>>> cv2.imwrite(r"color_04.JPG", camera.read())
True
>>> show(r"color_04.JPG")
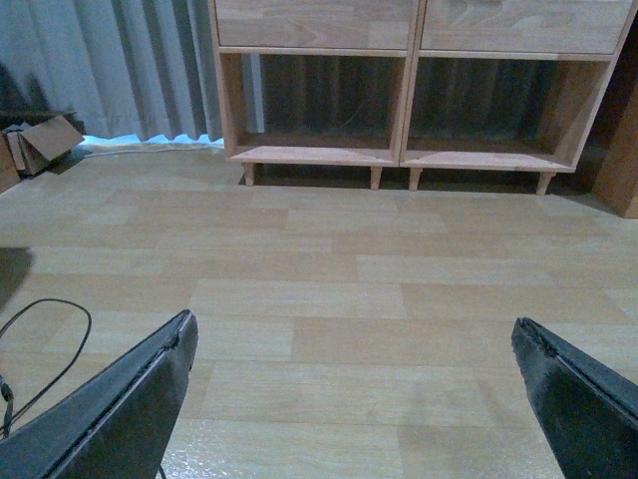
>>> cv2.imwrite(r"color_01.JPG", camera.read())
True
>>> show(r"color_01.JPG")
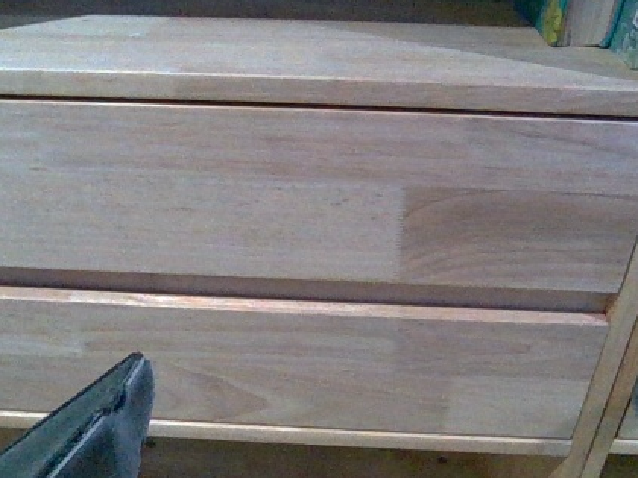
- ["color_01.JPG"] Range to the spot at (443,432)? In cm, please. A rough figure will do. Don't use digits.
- fifty-three centimetres
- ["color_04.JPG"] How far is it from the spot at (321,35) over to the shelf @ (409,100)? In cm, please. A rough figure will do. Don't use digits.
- thirty-five centimetres
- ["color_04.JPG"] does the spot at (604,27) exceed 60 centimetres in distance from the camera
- yes
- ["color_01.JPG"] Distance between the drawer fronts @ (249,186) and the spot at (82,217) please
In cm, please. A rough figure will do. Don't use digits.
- thirteen centimetres
